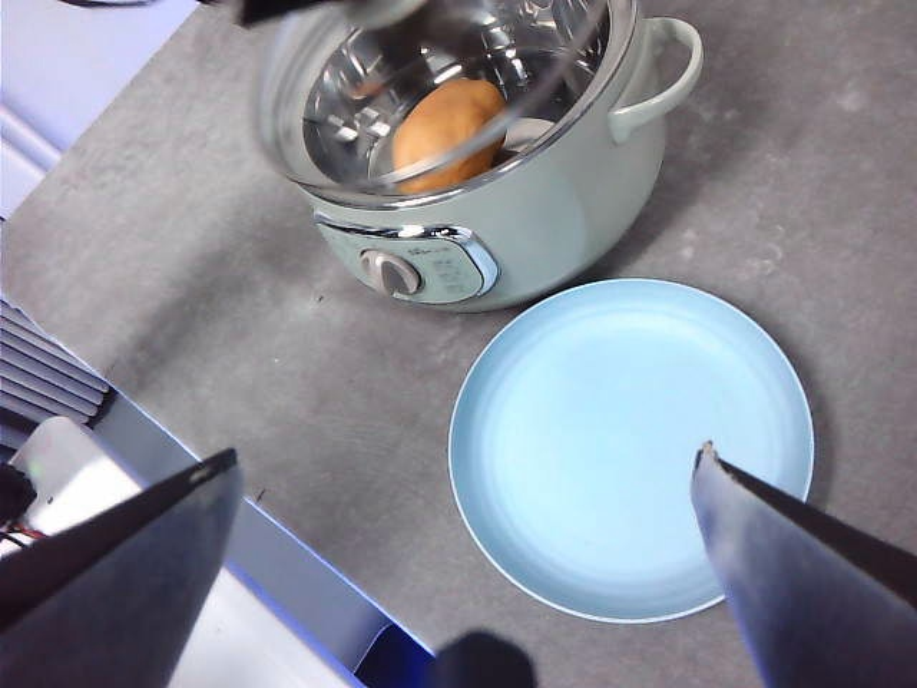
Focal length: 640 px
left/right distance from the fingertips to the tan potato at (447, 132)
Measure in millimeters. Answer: Left 13 mm.
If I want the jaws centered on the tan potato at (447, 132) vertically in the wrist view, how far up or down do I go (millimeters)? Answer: Up 48 mm.
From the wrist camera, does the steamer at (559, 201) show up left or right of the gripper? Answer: Right.
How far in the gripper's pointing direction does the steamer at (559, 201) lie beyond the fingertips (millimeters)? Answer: 251 mm.
